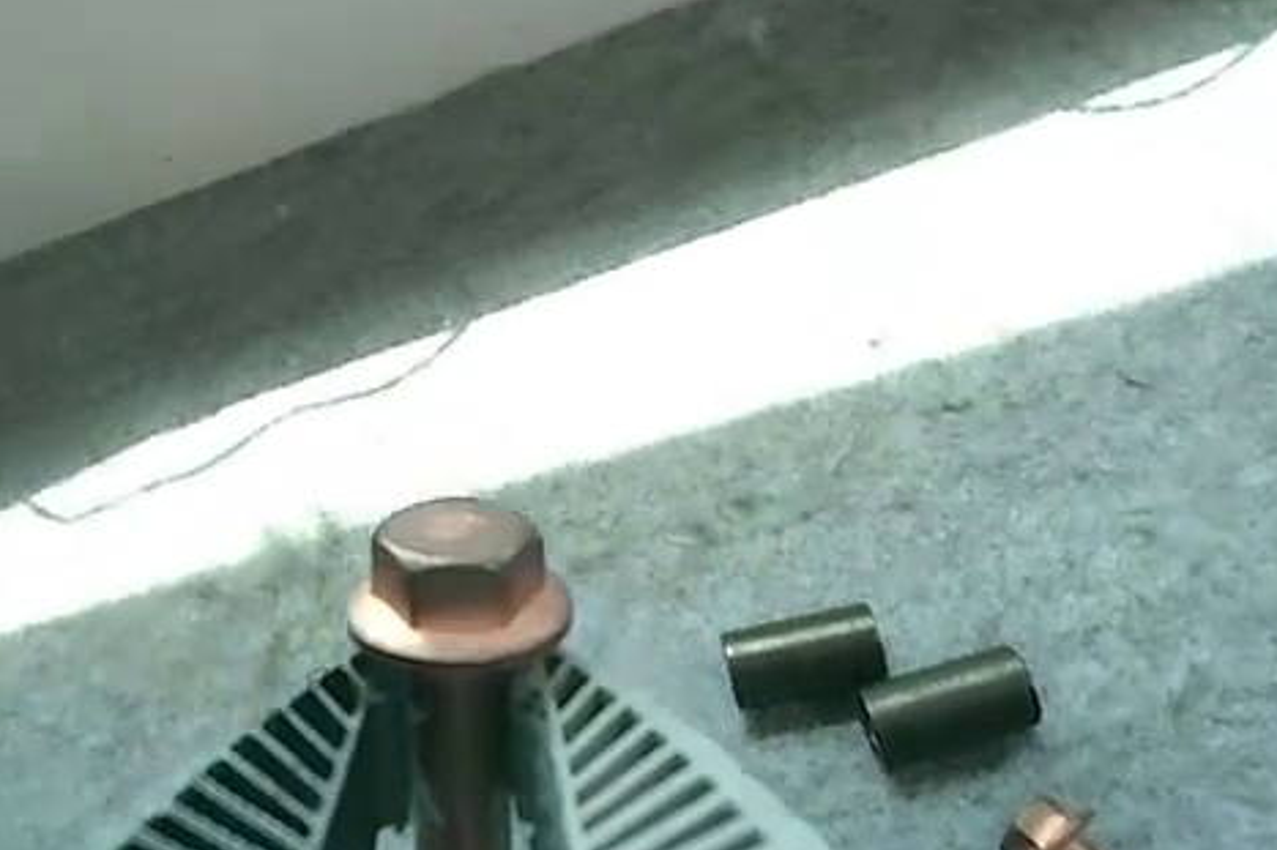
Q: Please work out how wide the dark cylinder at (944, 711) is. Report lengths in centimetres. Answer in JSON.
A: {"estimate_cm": 1.8}
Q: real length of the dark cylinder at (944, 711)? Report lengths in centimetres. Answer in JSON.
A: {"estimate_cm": 3.5}
